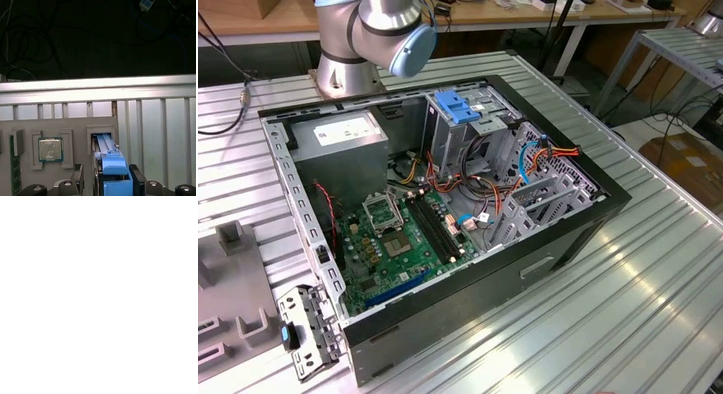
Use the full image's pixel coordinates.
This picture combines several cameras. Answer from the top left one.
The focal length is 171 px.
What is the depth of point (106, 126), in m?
0.26
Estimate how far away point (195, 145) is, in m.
0.28
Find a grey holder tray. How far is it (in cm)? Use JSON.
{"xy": [23, 124], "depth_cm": 26.0}
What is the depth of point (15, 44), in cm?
108.6
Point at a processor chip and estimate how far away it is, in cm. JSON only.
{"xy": [49, 149], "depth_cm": 25.1}
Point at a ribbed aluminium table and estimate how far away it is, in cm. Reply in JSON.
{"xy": [173, 129], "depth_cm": 27.4}
